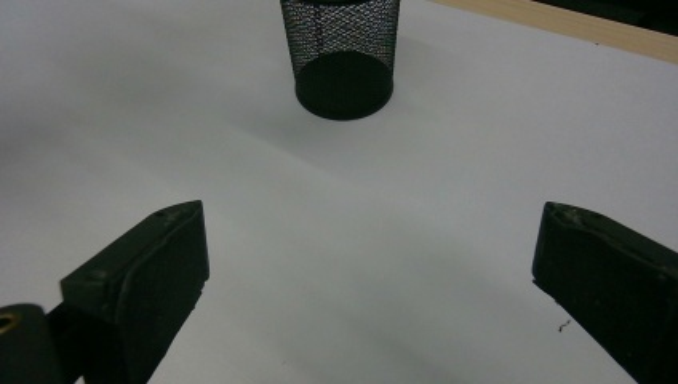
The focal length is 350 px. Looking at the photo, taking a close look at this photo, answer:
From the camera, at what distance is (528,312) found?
18.8 cm

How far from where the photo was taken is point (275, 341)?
186 mm

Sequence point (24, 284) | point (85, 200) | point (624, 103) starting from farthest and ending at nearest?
point (624, 103)
point (85, 200)
point (24, 284)

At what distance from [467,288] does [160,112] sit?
26.8 centimetres

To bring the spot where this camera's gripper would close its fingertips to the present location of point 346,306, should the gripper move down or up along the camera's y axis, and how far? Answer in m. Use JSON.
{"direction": "down", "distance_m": 0.058}

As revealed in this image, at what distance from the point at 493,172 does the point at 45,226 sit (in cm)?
30.6

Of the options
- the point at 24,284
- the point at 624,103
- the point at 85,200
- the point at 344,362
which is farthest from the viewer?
the point at 624,103

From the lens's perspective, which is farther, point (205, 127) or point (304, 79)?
point (205, 127)

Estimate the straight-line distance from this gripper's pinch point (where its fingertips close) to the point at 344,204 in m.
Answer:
0.120

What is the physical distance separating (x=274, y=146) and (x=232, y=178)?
1.55 inches

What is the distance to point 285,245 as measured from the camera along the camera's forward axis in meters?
0.217

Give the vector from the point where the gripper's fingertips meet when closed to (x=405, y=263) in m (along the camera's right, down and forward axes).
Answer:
(0.031, 0.036, 0.095)

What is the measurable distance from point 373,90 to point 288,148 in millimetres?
77

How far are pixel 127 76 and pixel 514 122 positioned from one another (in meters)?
0.337

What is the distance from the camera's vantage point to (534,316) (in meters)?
0.187

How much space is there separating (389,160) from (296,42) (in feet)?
0.338

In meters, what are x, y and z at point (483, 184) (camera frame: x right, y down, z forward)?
(0.099, -0.004, 0.236)

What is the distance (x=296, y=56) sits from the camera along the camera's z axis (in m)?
0.247

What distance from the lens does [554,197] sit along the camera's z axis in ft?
0.747

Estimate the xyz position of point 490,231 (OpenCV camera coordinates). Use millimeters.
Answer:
(95, 25, 217)

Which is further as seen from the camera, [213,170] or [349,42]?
[213,170]

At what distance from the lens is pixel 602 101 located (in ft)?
0.899

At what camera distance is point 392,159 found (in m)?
0.251

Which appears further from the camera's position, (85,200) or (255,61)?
(255,61)

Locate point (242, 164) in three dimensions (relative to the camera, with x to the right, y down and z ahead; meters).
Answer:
(-0.070, -0.020, 0.254)

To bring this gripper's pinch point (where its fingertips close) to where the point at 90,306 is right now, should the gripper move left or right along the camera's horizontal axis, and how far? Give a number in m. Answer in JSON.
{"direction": "left", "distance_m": 0.049}

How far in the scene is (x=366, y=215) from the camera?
0.743 ft
